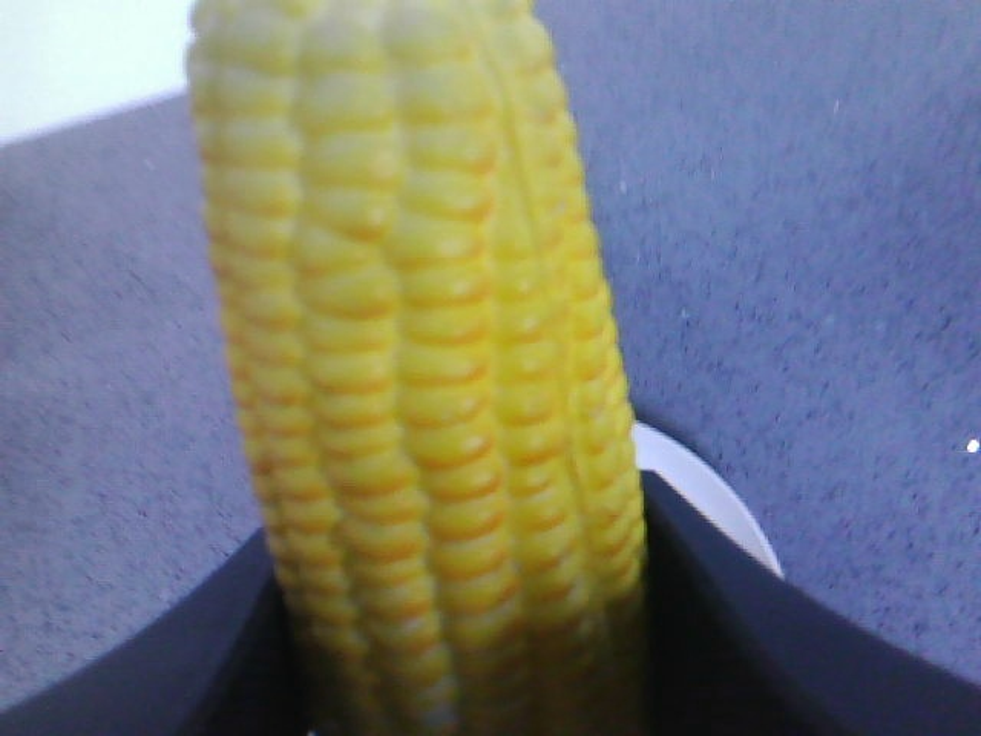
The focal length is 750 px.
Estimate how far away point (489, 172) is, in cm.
7.5
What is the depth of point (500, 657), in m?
0.09
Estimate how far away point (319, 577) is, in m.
0.09
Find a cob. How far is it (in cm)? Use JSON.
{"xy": [426, 371], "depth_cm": 7.7}
